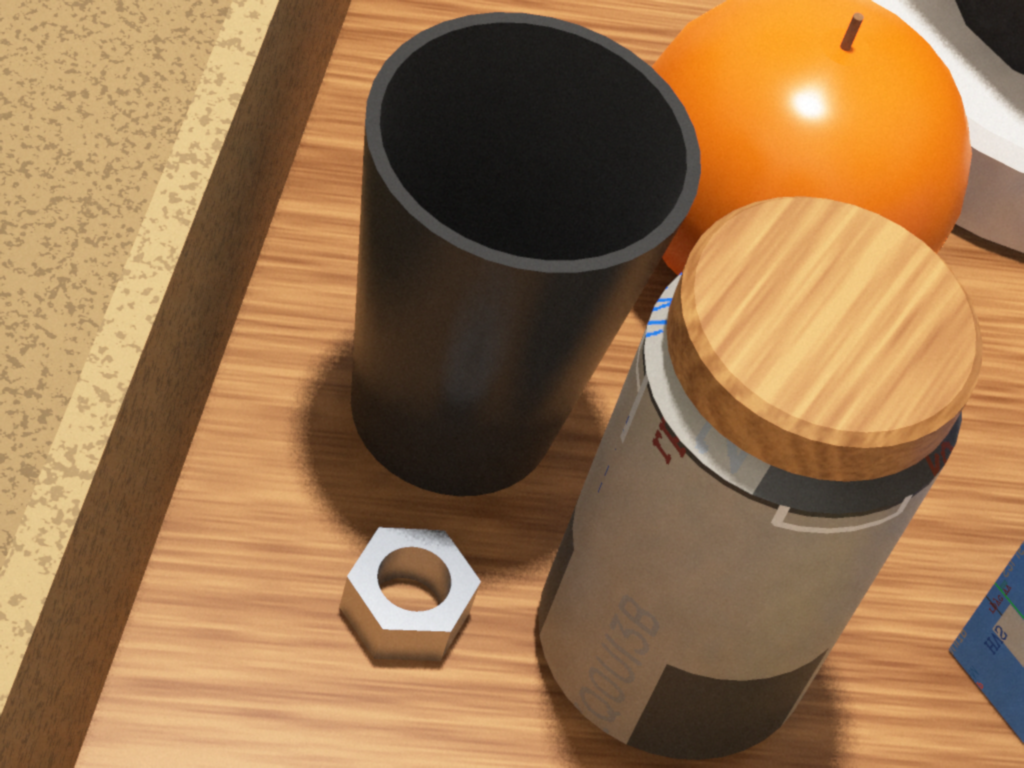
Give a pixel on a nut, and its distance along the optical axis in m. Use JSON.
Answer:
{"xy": [418, 564], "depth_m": 0.527}

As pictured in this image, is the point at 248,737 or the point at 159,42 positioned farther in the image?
the point at 159,42

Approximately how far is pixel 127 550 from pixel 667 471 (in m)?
0.112

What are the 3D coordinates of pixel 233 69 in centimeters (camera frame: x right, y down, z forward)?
(-5.3, -6.0, 44.9)

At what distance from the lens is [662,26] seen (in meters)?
0.650

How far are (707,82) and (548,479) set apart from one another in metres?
0.100

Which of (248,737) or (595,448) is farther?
(595,448)

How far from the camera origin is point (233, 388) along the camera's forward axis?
21.77 inches

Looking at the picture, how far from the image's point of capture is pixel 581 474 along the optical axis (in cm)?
55.8

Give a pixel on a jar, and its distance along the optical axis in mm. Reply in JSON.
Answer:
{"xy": [756, 473], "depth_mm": 431}

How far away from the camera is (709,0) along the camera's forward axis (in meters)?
0.660

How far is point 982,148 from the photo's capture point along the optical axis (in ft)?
1.973

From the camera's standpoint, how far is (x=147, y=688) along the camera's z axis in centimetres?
50.4

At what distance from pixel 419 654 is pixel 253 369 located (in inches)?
3.33

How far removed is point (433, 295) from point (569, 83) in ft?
0.208

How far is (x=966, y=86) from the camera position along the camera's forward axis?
609mm

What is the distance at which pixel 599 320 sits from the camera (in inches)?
19.24

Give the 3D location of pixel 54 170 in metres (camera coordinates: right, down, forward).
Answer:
(-0.112, -0.052, 0.577)

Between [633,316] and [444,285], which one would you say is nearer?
[444,285]
